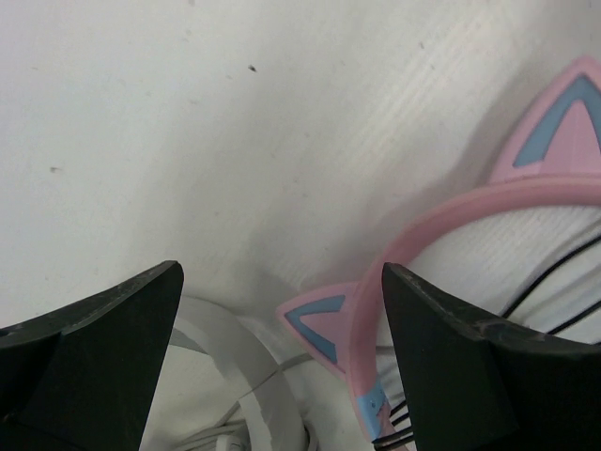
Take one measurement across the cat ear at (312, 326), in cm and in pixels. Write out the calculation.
True size ≈ 3.6 cm
Edges: (283, 323), (347, 331)
Apparent size = sqrt((347 - 283)^2 + (331 - 323)^2) = 64 px
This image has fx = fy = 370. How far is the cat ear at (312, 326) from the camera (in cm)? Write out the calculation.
Distance from the camera = focal length * true size / apparent size = 370 * 3.6 / 64 = 20.8 cm
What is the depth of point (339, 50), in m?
0.181
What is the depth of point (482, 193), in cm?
15.3
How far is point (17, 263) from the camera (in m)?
0.295
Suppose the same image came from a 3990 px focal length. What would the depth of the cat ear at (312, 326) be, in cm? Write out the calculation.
Distance from the camera = focal length * true size / apparent size = 3990 * 3.6 / 64 = 224.4 cm
